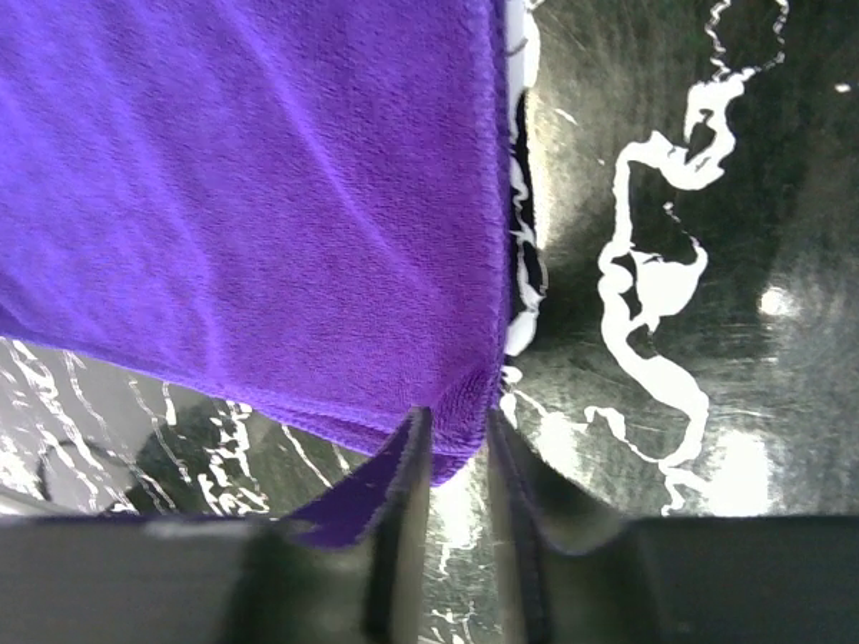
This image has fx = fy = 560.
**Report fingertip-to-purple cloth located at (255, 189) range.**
8.4 centimeters

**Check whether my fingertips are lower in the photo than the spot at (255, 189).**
yes

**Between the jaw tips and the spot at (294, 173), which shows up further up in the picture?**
the spot at (294, 173)

